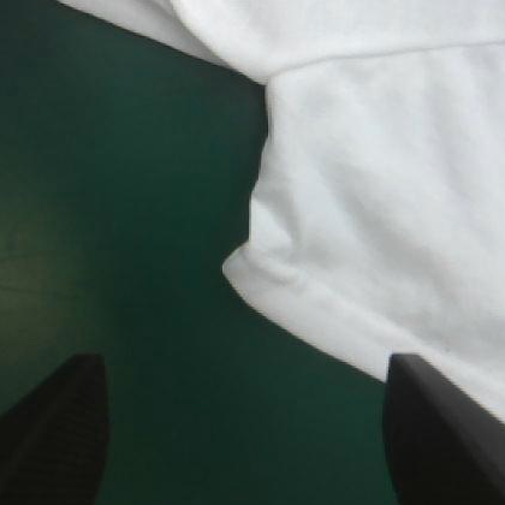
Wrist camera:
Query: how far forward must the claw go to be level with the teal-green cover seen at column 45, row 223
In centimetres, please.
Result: 8.8cm
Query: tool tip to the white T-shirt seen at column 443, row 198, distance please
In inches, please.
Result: 4.3in
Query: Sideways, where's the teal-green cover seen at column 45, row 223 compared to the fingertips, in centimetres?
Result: Left 6.7cm
